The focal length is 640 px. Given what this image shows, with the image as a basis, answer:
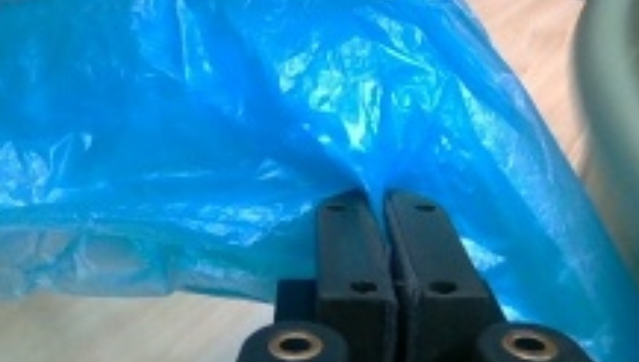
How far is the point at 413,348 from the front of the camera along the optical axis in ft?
0.260

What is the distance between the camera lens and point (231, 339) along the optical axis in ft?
0.989

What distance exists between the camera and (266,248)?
120 mm

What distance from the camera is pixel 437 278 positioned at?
82 millimetres

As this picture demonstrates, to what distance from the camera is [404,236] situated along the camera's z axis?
0.094 meters

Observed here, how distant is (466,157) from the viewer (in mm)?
125

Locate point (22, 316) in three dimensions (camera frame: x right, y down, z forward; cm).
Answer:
(-14.4, 6.6, 30.5)

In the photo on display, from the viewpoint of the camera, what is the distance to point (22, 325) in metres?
0.301

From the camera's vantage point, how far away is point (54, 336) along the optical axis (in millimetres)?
298

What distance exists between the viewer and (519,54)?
19.26 inches
